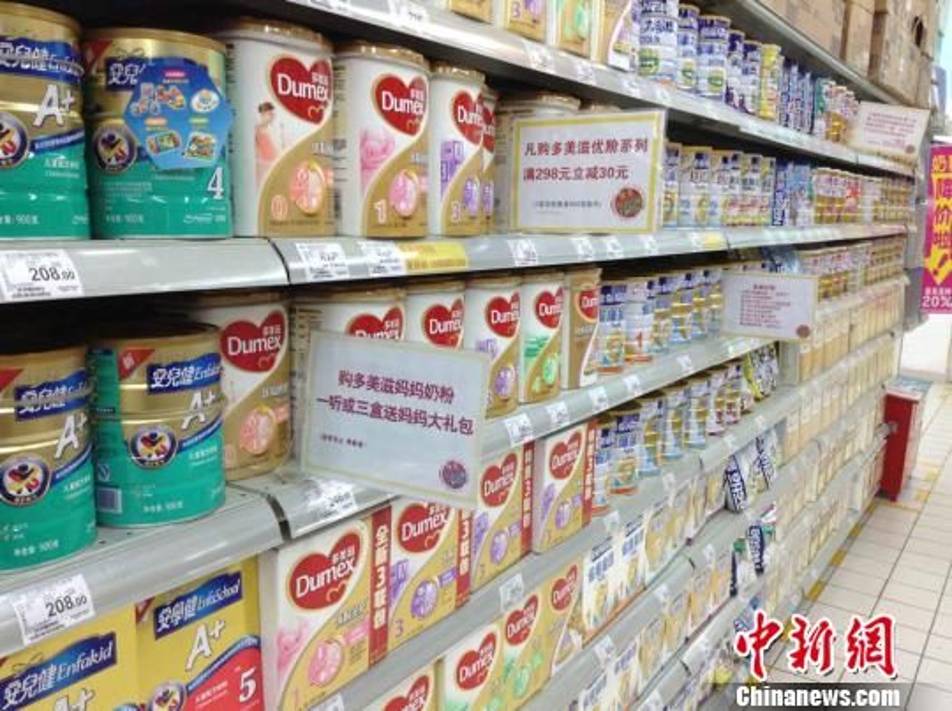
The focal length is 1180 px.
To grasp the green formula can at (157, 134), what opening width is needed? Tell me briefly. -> About 4.6 in.
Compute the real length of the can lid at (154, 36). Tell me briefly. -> Best guess, 4.6 in.
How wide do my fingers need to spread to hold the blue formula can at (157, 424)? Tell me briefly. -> Close to 4.3 in.
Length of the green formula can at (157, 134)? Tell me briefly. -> Roughly 6.7 in.
